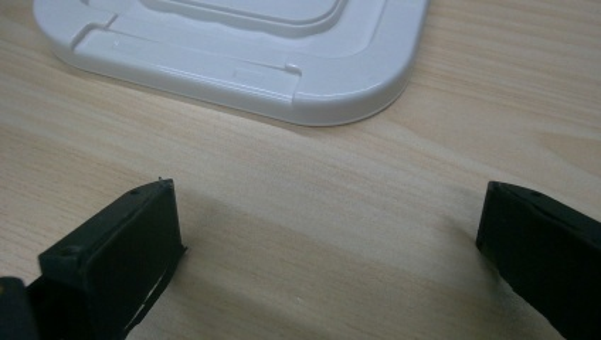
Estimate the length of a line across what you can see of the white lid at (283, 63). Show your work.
Real size ≈ 14.0 cm
Edges: (68, 63), (411, 63)
Apparent size = 411 - 68 = 343 px
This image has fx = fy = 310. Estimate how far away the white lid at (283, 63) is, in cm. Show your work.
Depth = focal length × real size / apparent size = 310 × 14.0 / 343 = 12.7 cm
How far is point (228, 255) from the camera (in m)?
0.10
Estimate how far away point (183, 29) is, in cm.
13.4
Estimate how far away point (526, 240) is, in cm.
6.9
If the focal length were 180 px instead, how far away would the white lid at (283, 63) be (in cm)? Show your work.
Depth = focal length × real size / apparent size = 180 × 14.0 / 343 = 7.3 cm
